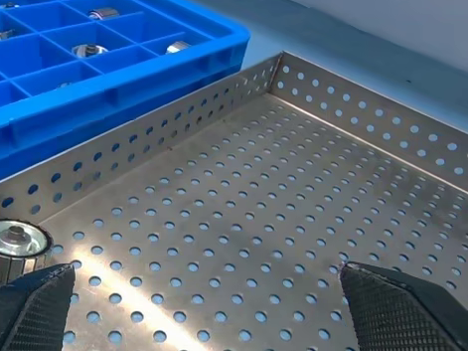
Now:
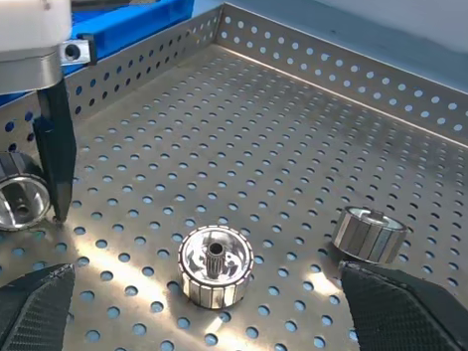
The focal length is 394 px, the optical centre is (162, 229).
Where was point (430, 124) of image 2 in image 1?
out of view
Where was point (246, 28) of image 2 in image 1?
[307, 80]
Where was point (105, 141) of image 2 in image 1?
[123, 213]
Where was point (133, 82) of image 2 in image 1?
[168, 140]
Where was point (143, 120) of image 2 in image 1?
[172, 187]
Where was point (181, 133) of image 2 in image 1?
[213, 207]
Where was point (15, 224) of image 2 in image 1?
hidden
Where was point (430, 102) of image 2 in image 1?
out of view
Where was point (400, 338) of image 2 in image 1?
on the gripper
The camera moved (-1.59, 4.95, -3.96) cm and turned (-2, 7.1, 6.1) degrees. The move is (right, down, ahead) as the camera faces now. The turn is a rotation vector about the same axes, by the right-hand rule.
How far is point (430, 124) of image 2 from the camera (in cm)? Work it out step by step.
In image 1: out of view, so can't triangulate
Depth by eye ≈ 38.9 cm
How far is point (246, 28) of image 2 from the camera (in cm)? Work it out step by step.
In image 1: (307, 80)
Lens distortion: small
With the camera's turn undone = (307, 80) rotated by (2, -7.1, -6.1) degrees = (239, 58)
Disparity in y = 58 - 28 = 30 px
Pixels from centre = 58 - 229 = -171 px
Depth = (focal length * move down - pixels from centre * move ahead) / disparity = (394 * 4.95 - (-171) * (-3.96)) / 30 = (1950.3 - 677.16) / 30 = 1273.14 / 30 = 42.4 cm
